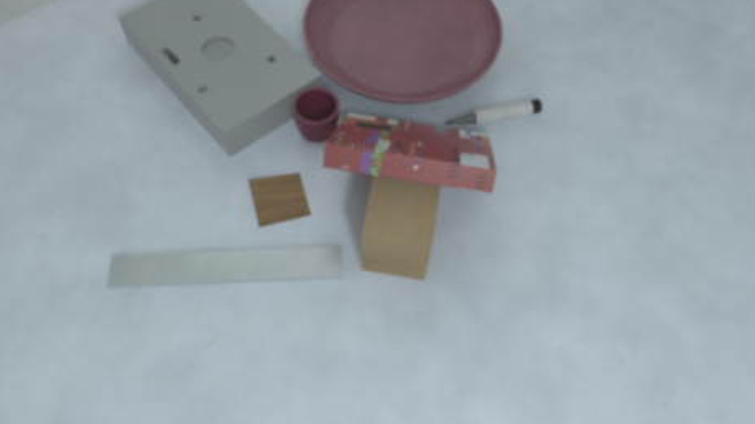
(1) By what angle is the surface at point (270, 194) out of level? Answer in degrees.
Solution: Roughly 9°.
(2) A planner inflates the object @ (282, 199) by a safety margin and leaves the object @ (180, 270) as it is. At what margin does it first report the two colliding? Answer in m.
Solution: Roughly 0.027 metres.
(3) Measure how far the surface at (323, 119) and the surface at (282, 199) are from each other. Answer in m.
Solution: Roughly 0.107 metres.
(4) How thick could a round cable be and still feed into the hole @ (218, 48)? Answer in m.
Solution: Roughly 0.035 metres.
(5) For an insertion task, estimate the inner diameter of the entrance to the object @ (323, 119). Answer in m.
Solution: Roughly 0.042 metres.
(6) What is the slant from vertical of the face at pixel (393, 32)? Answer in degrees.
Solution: Roughly 90°.
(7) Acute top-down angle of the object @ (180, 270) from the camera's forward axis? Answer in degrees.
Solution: Roughly 83°.
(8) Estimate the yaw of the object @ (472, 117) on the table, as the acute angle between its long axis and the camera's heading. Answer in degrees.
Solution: Roughly 72°.
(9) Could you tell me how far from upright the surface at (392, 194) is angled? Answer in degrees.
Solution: Roughly 90°.
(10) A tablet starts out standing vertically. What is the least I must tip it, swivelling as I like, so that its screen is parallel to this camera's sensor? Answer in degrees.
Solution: Roughly 60°.
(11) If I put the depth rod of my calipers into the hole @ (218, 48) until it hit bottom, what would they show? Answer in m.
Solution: Roughly 0.007 metres.
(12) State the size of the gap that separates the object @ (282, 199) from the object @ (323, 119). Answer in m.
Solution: Roughly 0.039 metres.
